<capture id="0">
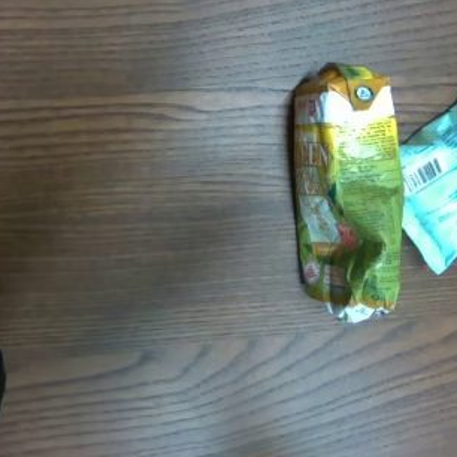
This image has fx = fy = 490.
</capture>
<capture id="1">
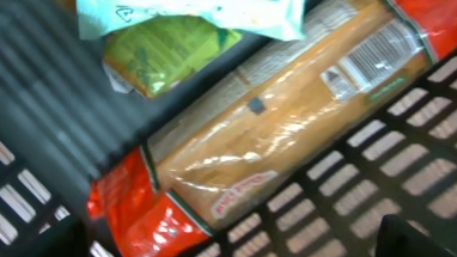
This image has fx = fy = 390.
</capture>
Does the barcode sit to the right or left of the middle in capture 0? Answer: Right
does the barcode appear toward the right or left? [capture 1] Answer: Right
